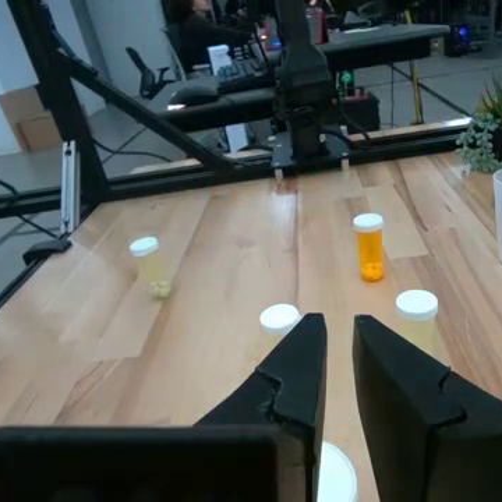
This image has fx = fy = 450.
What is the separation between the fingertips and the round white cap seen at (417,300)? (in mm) 194 mm
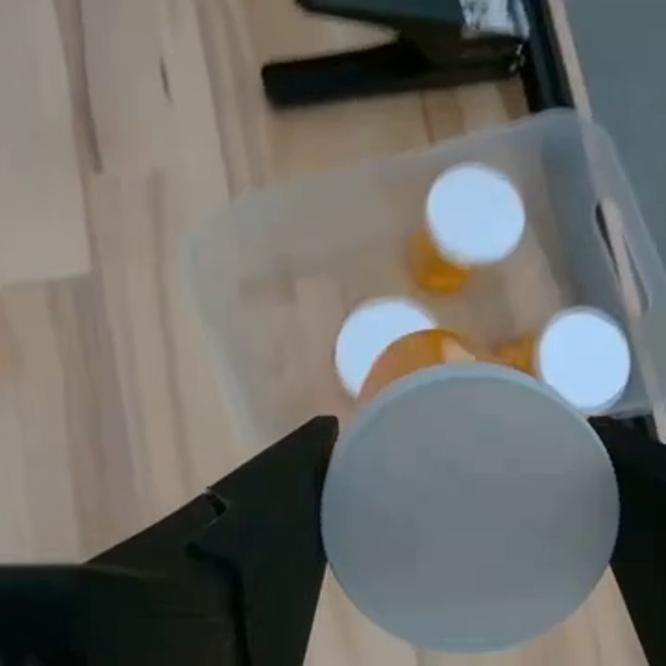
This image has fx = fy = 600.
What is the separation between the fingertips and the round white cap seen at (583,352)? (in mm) 168 mm
